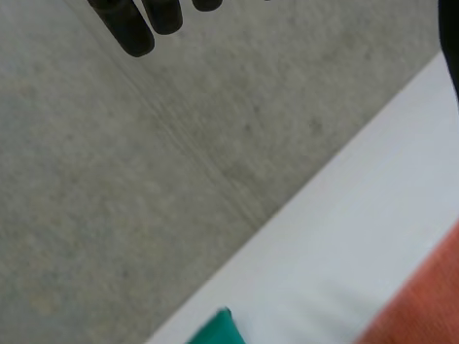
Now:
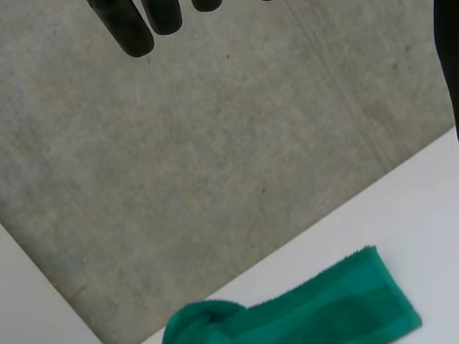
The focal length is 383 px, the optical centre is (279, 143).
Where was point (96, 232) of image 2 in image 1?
out of view
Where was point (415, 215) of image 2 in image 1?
[273, 268]
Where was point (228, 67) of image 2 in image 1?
[70, 148]
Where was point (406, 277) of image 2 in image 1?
[256, 336]
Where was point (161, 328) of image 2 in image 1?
out of view
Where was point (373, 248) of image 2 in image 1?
[227, 312]
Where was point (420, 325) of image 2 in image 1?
out of view
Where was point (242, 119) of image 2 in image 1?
[92, 199]
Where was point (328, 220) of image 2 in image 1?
[200, 293]
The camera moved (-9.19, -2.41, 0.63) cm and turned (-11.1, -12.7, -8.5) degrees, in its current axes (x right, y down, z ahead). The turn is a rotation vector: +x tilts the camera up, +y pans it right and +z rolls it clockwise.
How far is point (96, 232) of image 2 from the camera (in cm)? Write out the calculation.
Same point in image 1: out of view, so can't triangulate
Estimated depth ≈ 60.7 cm
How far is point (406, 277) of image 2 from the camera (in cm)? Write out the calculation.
Same point in image 1: (256, 336)
Lens distortion: small
Without the rotation = (256, 336) rotated by (11.1, 12.7, 8.5) degrees = (319, 252)
Shift in x = 319 - 406 = -87 px
Pixels from centre = 319 - 279 = 40 px
Depth = (focal length × move right - pixels from centre × move ahead) / shift = (383 × (-9.19) - 40 × 0.63) / (-87) = (-3519.77 - 25.2) / (-87) = -3544.97 / (-87) = 40.7 cm
